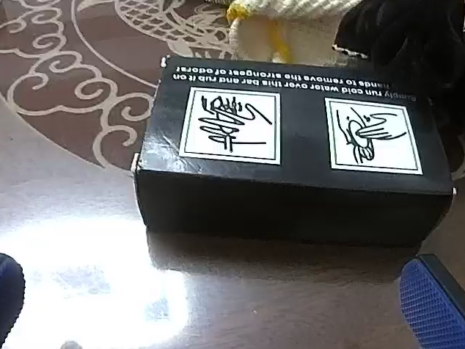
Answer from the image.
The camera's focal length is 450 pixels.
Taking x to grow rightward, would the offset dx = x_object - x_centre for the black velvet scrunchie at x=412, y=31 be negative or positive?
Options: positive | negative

positive

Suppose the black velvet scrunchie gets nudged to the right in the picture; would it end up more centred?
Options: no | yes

no

